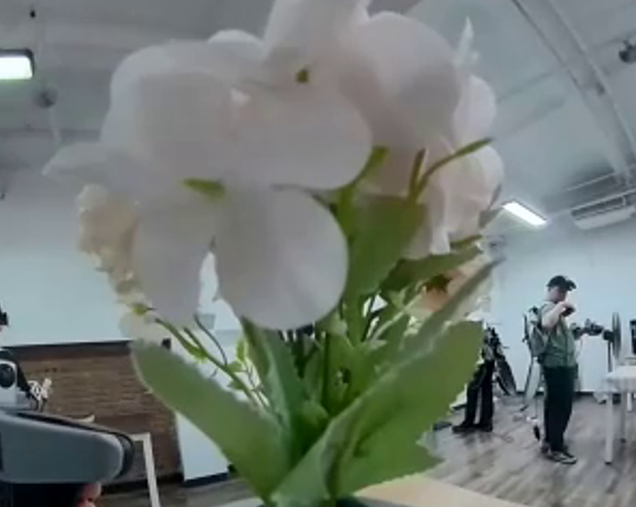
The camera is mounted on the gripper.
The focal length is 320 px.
Which lies at a shorter distance from the camera: the flowers at [270, 185] or the point at [559, 200]? Answer in a sentence. Out of the flowers at [270, 185] and the point at [559, 200], closest to the camera is the flowers at [270, 185].
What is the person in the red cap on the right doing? The cap on the person at the right is dark, not red, and they are standing with a hand raised near their face.
Camera-to-point at [446, 396] range? Answer in a sentence. From the lens, the point at [446, 396] is about 6.7 centimeters away.
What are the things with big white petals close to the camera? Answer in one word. Flowers
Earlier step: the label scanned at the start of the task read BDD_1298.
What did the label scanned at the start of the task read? The label read BDD_1298.
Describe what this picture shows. A bunch of pale flowers with green leaves fills the foreground, with people and equipment behind it in a bright room with a wood-look floor.
Find the depth of the point at [322, 84]. Answer in a sentence. Seen from the camera, the point at [322, 84] lies at a depth of 7.8 centimeters.
depth from camera for the point at [532, 144]
Answer in a sentence. In camera coordinates, the point at [532, 144] has a depth of 347.6 centimeters.
